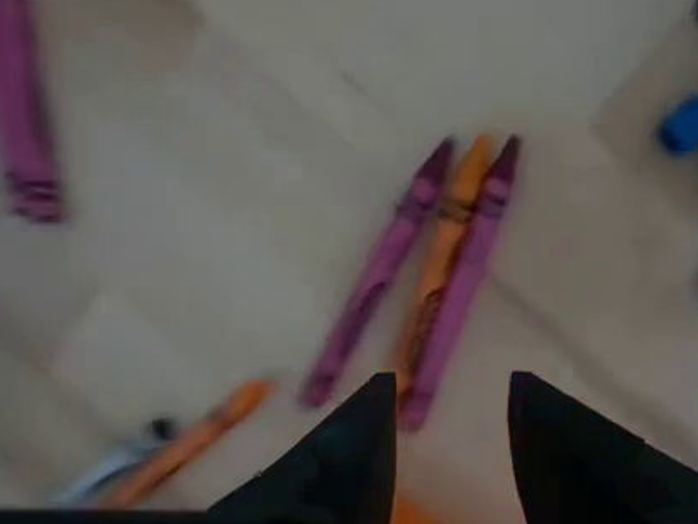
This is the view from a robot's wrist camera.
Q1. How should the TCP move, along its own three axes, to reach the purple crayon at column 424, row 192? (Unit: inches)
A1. 0.2 in to the left, 1.1 in up and 2.4 in forward

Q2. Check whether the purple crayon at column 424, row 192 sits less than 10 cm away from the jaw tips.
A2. Yes

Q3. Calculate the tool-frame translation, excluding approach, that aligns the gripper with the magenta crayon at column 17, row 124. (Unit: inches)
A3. 5.2 in to the left and 1.8 in up

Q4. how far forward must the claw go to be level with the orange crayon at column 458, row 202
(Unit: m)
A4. 0.059 m

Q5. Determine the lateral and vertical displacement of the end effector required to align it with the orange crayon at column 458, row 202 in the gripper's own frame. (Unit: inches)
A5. 0.2 in to the right and 1.0 in up

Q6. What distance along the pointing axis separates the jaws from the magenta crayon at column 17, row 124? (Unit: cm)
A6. 8.4 cm

